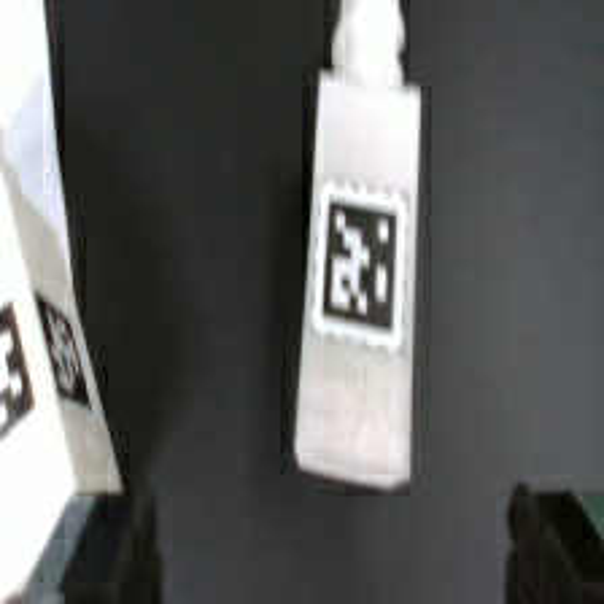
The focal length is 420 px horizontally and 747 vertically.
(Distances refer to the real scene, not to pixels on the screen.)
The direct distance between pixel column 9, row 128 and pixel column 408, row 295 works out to 15 cm.
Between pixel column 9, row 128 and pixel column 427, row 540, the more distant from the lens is pixel column 9, row 128.
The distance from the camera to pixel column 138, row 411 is 14 cm.
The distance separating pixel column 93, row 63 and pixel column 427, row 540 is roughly 16 cm.
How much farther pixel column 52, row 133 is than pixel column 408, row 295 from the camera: 4 cm.
